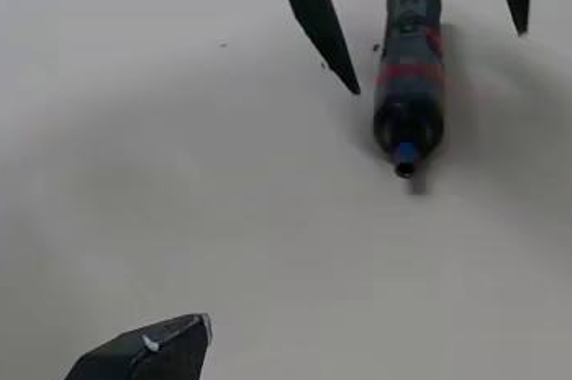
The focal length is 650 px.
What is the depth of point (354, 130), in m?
0.319
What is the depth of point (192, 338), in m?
0.092
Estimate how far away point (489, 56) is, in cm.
34.2
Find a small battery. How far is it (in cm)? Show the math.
Position in the image: (408, 117)
Endpoints: (379, 77), (443, 77)
Apparent size = 443 - 379 = 64 px
Physical size ≈ 3.0 cm
Depth = focal length · physical size / apparent size = 650 · 3.0 / 64 = 30.5 cm
